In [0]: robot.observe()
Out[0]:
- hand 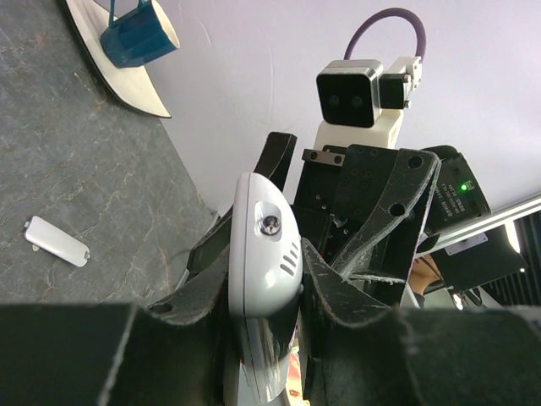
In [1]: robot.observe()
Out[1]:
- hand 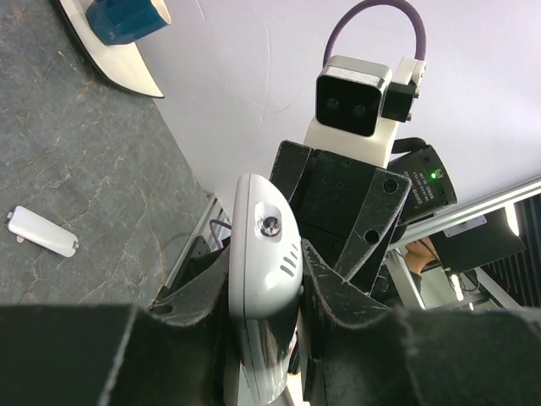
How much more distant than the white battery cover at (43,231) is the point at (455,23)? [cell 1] 35.5 cm
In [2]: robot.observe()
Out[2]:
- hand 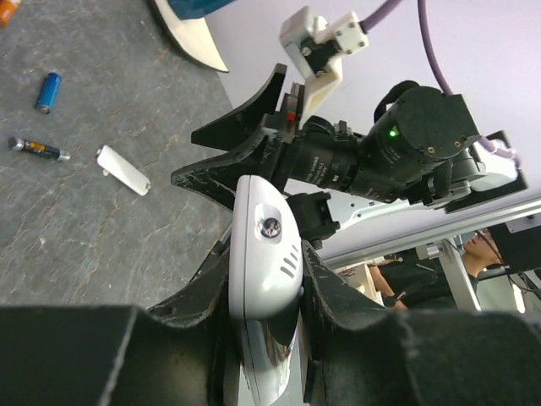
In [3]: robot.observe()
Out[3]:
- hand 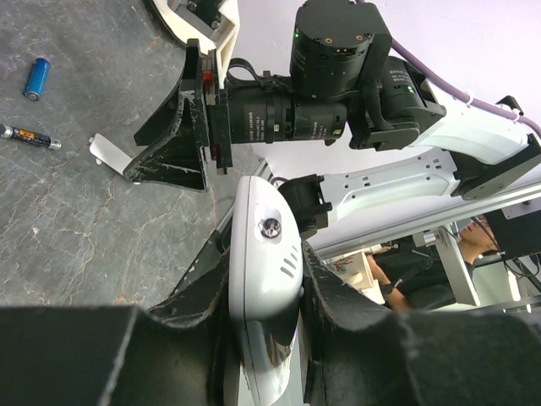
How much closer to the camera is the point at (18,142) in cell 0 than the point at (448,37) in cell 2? 34.7 cm
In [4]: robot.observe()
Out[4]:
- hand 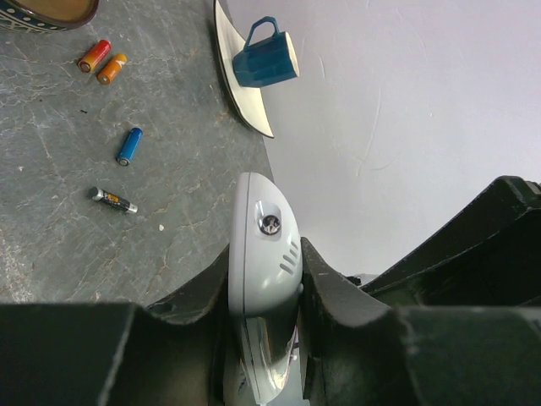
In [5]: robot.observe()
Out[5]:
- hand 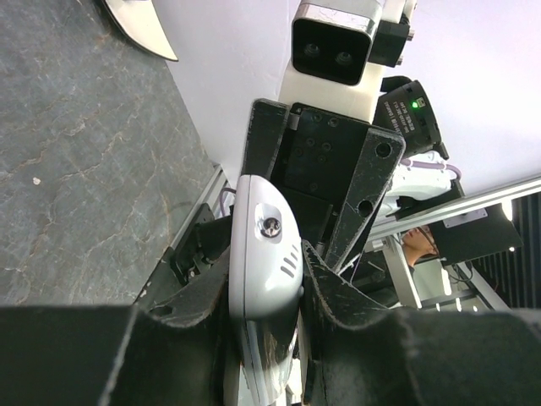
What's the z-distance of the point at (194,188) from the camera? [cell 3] 31.1 cm
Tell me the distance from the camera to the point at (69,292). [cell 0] 29.9 cm
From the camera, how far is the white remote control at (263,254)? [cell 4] 8.2 cm
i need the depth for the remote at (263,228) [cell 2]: 8.6 cm
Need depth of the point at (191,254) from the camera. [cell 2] 40.9 cm
